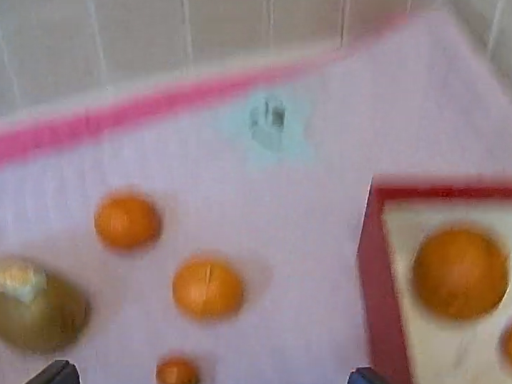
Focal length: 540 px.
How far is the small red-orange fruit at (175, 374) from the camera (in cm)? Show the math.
True span ≈ 2.4 cm
Edge pixels: (155, 374), (201, 374)
Apparent span = 201 − 155 = 46 px
Depth = focal length × true span ÷ apparent span = 540 × 2.4 ÷ 46 = 28.2 cm
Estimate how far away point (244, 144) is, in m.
0.389
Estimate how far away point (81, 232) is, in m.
0.354
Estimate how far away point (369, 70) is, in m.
0.399
